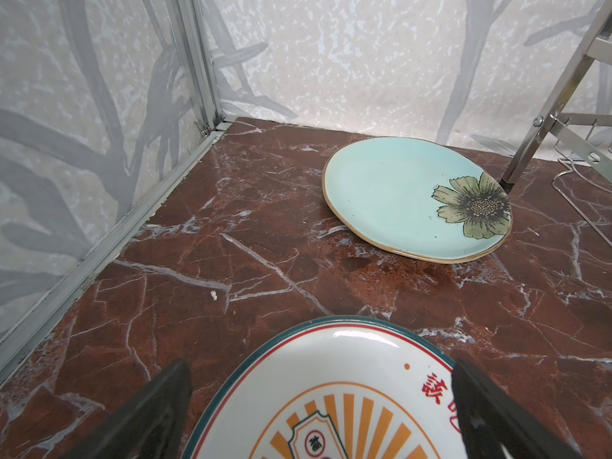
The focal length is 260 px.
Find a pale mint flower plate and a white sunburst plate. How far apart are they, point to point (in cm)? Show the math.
Pale mint flower plate: pixel (411, 195), depth ≈ 29.4 cm
White sunburst plate: pixel (342, 389), depth ≈ 16.1 cm
Gap in the image plane ≈ 15.7 cm
Depth gap = 29.4 - 16.1 = 13.3 cm
Total distance = √(gap in the image plane² + depth gap²) = √(15.7² + 13.3²) = 20.6 cm
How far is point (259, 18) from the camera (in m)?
0.358
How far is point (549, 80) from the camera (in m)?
0.354
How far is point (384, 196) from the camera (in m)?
0.289
